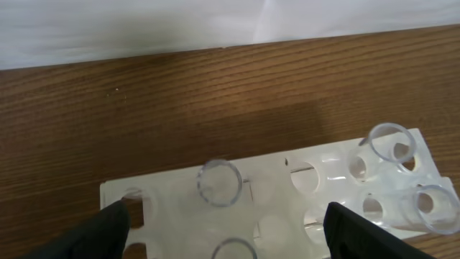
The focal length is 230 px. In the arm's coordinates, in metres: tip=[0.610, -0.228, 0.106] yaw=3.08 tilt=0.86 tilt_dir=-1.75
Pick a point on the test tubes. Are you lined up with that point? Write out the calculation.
Test tubes: pixel (218, 182)
Where the gripper would land, going straight down: (222, 217)
Error right in the image ≈ -0.003 m
Error up in the image ≈ 0.016 m
Image right, in the arm's axes = (cos(yaw), sin(yaw)) = (cos(3.08), sin(3.08)) = (-0.998, 0.062)
Image up, in the arm's axes = (-sin(yaw), cos(yaw)) = (-0.062, -0.998)
Move = error right × image right + error up × image up = -0.003 × (-0.998, 0.062) + 0.016 × (-0.062, -0.998) = (0.002, -0.016) m
Target = tip + move = (0.610, -0.228) + (0.002, -0.016) = (0.612, -0.244) m
Length of the move = √(0.002² + (-0.016)²) = 0.016 m
Lined up (within 0.02 m)? 0.016 < 0.02, so yes
